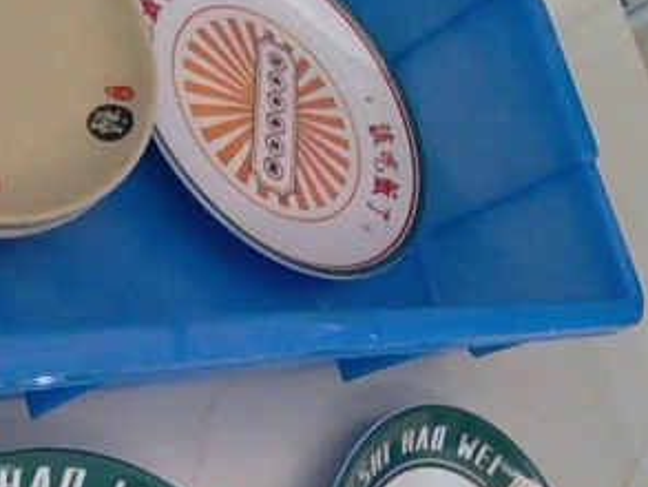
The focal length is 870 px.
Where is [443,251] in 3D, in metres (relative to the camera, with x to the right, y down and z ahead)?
(0.058, 0.005, 0.451)

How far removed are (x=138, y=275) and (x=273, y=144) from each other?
10.2 cm

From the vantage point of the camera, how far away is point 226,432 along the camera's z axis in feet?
1.092

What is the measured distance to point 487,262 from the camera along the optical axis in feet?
1.427

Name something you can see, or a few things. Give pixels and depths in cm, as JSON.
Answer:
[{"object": "orange sunburst plate", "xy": [277, 98], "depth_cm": 41.3}]

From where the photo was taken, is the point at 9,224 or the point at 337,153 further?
the point at 337,153

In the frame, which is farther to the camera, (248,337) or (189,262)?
(189,262)

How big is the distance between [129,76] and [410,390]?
200 mm

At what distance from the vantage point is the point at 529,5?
0.431m

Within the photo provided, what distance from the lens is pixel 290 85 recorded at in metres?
0.424

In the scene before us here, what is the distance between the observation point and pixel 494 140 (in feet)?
1.437

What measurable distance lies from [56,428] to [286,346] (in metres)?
0.096

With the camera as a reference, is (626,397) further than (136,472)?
Yes

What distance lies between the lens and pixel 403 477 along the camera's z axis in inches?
15.13

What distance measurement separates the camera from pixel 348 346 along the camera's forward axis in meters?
0.255

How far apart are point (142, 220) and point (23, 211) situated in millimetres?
76

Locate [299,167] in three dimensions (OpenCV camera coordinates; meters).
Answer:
(-0.012, -0.034, 0.404)

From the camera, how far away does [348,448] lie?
37.7 cm
